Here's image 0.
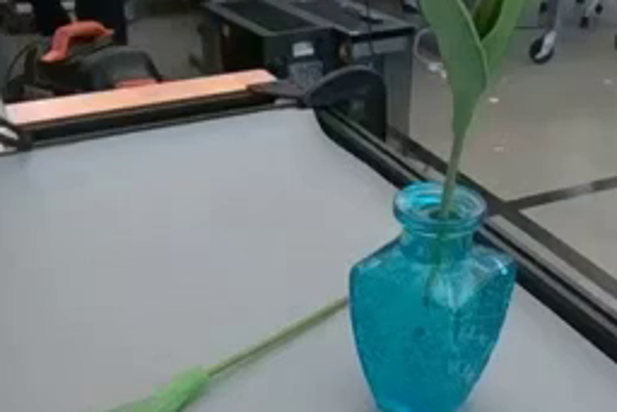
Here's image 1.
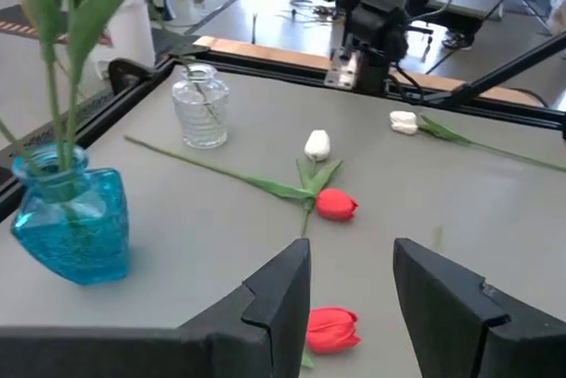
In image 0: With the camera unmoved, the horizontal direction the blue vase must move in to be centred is left.
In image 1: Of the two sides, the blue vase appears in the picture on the left.
